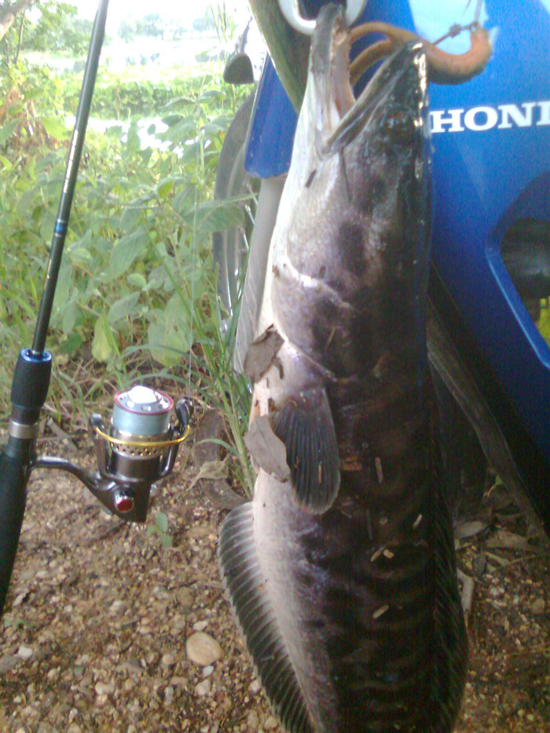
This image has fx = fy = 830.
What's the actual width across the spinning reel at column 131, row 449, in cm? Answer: 6.5
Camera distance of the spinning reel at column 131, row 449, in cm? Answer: 56.2
